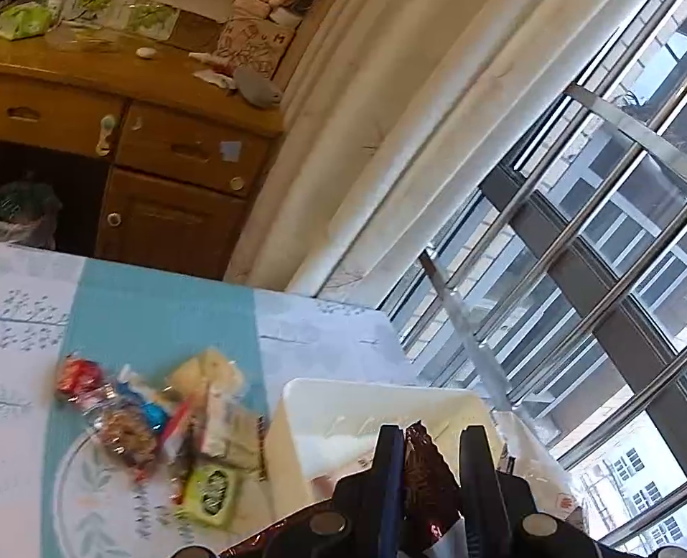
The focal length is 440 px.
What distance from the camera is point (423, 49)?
1.483 ft

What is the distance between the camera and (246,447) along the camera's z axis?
0.384 m

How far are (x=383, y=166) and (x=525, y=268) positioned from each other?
27.3 cm

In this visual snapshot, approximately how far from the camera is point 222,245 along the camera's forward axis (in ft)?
3.515

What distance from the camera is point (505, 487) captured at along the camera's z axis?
0.088 metres

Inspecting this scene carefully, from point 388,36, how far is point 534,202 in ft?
1.088

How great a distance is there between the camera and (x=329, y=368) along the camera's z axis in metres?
0.552

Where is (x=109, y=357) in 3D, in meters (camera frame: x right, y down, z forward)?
(-0.249, 0.074, 0.413)

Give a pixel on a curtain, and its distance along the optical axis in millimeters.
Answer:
[428, 94], 446 millimeters

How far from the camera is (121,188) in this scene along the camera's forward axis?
2.969ft

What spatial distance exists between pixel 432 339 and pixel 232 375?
0.406 meters

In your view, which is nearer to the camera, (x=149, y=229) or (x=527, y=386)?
(x=527, y=386)

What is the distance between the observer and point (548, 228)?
22.73 inches

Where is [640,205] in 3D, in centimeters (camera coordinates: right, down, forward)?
(35.5, -10.2, 44.7)

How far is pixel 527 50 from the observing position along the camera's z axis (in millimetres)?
385

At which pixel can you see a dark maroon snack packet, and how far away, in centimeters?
[424, 489], 10.1 centimeters

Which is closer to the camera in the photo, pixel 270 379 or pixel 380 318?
pixel 270 379

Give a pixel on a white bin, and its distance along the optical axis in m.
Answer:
(356, 410), 0.446 m

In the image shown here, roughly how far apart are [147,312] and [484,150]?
16.93 inches

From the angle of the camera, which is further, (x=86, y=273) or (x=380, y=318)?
(x=380, y=318)
